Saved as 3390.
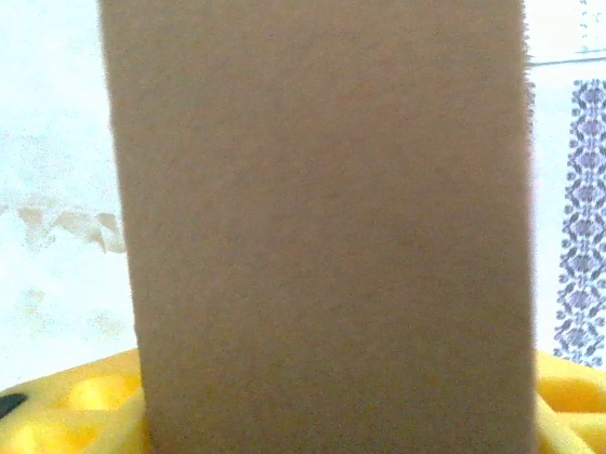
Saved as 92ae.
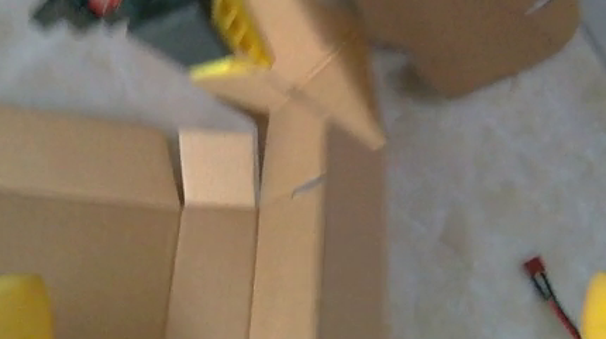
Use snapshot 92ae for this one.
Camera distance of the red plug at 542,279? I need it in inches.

16.3

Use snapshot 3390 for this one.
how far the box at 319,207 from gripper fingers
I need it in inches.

2.3

